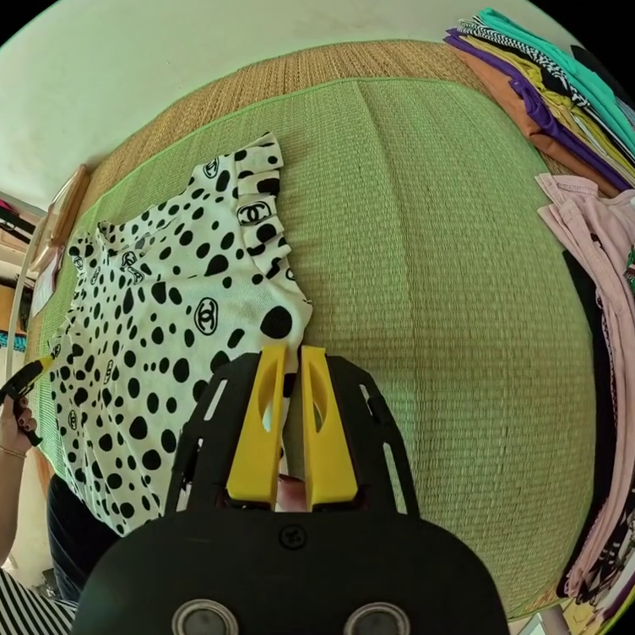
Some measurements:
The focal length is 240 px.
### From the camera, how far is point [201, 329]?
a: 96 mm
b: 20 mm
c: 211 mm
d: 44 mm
c

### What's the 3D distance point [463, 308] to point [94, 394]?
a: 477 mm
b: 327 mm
a

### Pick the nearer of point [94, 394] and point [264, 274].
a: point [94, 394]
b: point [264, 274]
b

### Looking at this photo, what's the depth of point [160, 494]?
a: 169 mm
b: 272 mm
a

